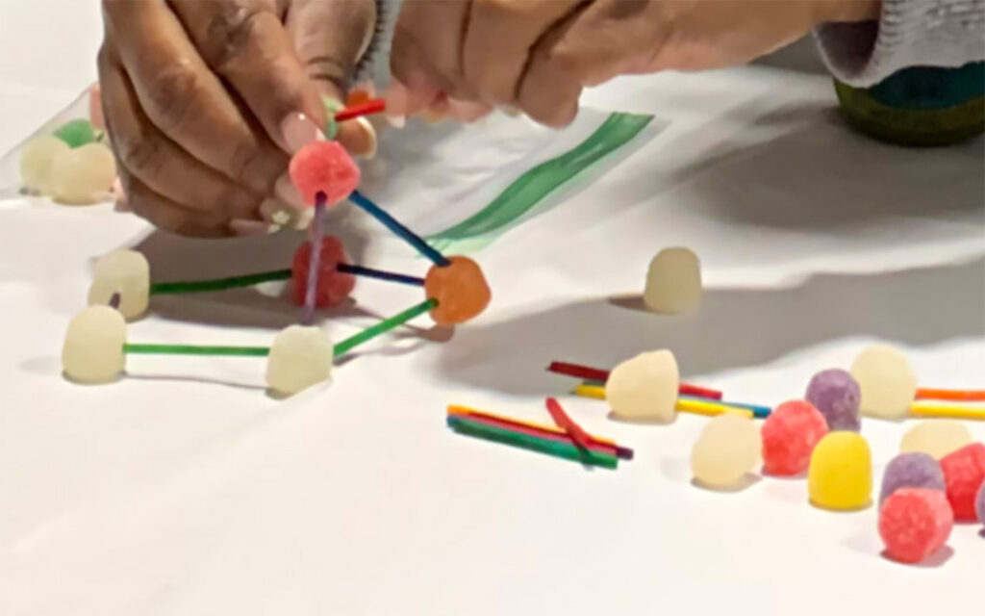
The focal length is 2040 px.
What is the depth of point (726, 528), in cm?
50.8
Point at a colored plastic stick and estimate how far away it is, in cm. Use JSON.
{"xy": [218, 283], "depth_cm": 63.4}
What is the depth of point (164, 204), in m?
0.650
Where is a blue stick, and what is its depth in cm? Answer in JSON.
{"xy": [398, 229], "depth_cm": 62.9}
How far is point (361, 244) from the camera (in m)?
0.680
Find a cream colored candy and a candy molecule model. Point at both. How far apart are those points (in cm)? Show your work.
Cream colored candy: pixel (644, 387), depth ≈ 55.7 cm
Candy molecule model: pixel (304, 277), depth ≈ 62.9 cm
Offset across the image ≈ 10.4 cm
Depth offset = 62.9 - 55.7 = 7.2 cm
Distance = √(offset across the image² + depth offset²) = √(10.4² + 7.2²) = 12.6 cm
